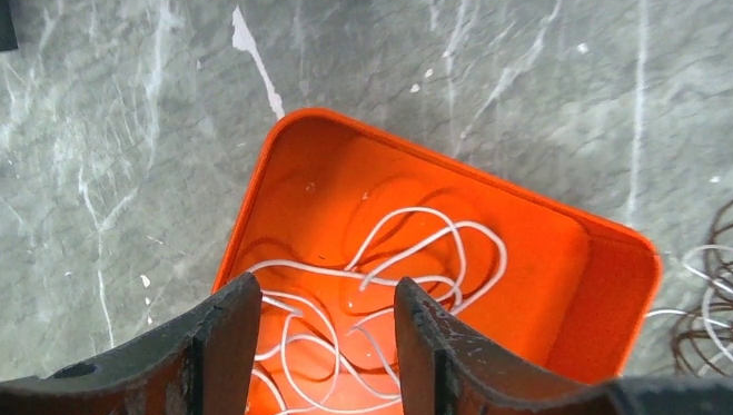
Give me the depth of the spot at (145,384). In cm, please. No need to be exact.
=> 6 centimeters
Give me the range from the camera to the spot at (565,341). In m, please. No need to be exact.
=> 0.26 meters
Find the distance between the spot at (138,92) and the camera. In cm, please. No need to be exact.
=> 24 centimeters
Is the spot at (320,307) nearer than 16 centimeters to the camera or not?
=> No
